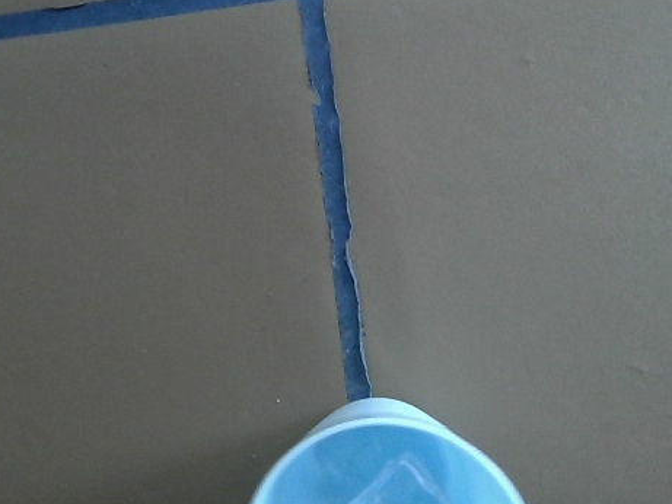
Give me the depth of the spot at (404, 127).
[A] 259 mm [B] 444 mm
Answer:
A
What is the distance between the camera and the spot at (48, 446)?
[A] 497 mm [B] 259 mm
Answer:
B
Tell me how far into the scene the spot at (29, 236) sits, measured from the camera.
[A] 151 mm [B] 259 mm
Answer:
B
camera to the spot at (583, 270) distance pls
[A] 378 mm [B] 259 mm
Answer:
B
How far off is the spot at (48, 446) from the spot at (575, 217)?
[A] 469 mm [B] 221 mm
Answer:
B
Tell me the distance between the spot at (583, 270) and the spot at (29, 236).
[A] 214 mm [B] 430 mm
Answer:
A
